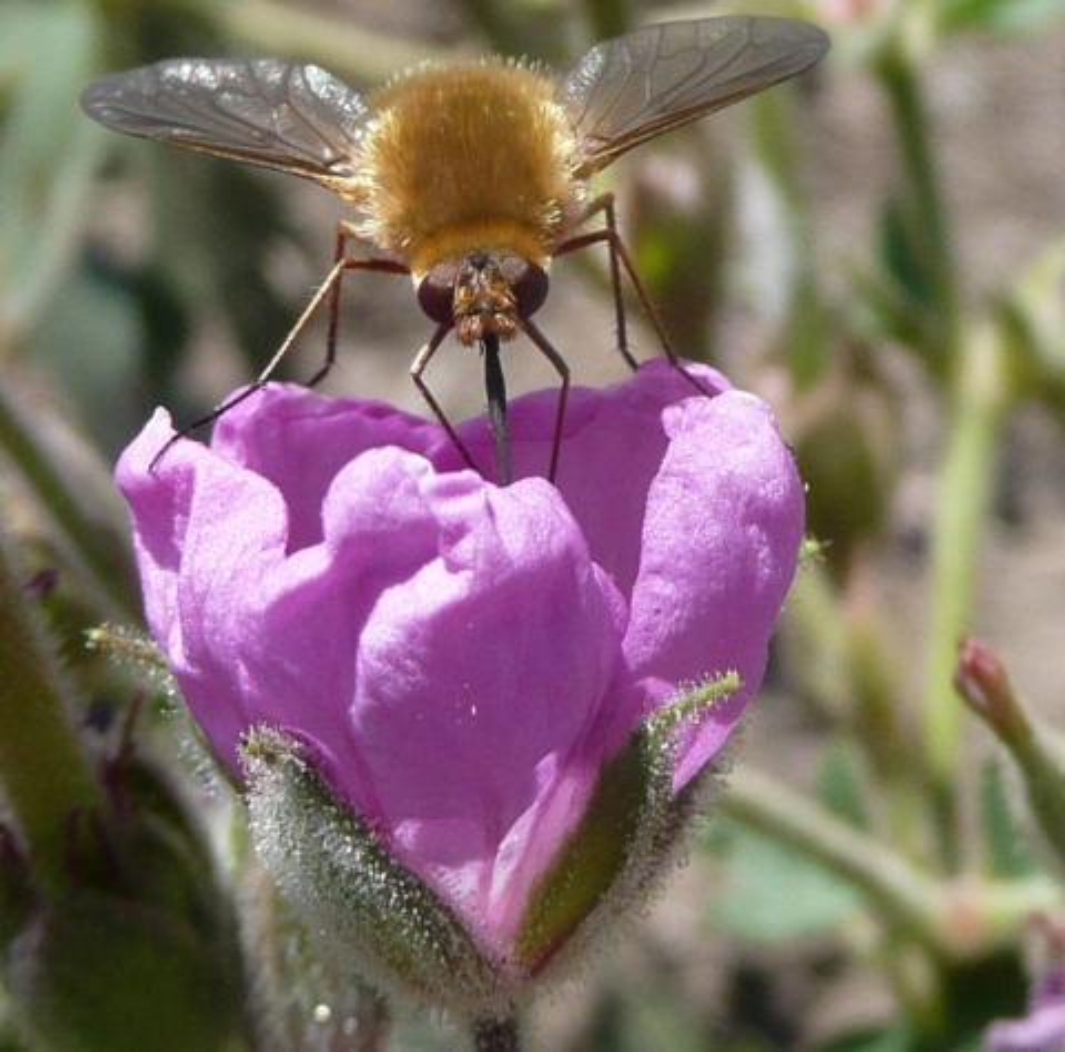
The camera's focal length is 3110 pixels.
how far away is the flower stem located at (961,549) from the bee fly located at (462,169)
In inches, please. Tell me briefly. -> Best guess: 1.9 in.
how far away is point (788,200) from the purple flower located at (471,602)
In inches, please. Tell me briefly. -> Best guess: 2.2 in.
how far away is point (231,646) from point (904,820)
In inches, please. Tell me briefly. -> Best guess: 2.1 in.
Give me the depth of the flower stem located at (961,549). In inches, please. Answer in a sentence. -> Its depth is about 4.8 in.
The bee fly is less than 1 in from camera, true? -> No
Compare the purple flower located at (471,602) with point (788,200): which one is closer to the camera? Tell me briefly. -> Going with the purple flower located at (471,602).
